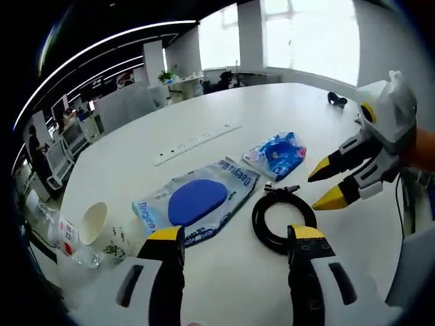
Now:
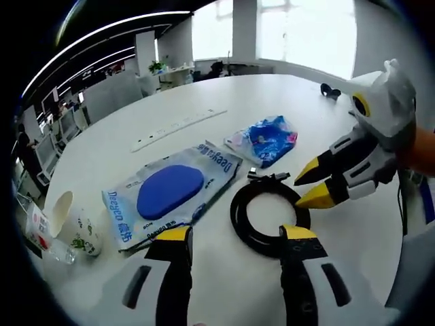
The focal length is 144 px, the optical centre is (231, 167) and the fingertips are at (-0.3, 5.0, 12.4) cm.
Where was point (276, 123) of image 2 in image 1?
[288, 139]
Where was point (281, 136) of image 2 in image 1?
[292, 151]
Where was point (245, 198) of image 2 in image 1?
[262, 207]
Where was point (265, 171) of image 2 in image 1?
[279, 184]
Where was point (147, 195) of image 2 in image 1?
[177, 205]
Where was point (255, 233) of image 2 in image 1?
[272, 235]
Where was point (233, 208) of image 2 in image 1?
[254, 216]
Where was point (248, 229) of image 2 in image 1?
[266, 232]
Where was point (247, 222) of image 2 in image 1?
[265, 227]
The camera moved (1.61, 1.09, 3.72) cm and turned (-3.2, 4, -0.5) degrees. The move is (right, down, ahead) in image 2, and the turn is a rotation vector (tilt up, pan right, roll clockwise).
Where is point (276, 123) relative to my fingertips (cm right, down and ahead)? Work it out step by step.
In image 1: (288, 139)
Lens distortion: small
Without the rotation = (288, 139) rotated by (3.2, -4, 0.5) degrees = (278, 132)
Parallax in y = 132 − 123 = 9 px, too small to triangulate
Estimated depth ≈ 29.7 cm
Right of the camera ≈ 10.1 cm
Down from the camera ≈ -9.8 cm
From the fingertips = (right, down, depth) − fingertips = (10.1, -9.8, 29.7) − (-0.3, 5.0, 12.4) = (10.4, -14.8, 17.3) cm
Would closing now pinch that exact spot? no
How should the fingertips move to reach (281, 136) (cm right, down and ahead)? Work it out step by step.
In image 1: (292, 151)
Lens distortion: small
Without the rotation = (292, 151) rotated by (3.2, -4, 0.5) degrees = (281, 144)
Parallax in y = 144 − 136 = 8 px, too small to triangulate
Estimated depth ≈ 28.8 cm
Right of the camera ≈ 10.7 cm
Down from the camera ≈ -6.5 cm
From the fingertips = (right, down, depth) − fingertips = (10.7, -6.5, 28.8) − (-0.3, 5.0, 12.4) = (11.0, -11.5, 16.4) cm
Would closing now pinch that exact spot? no
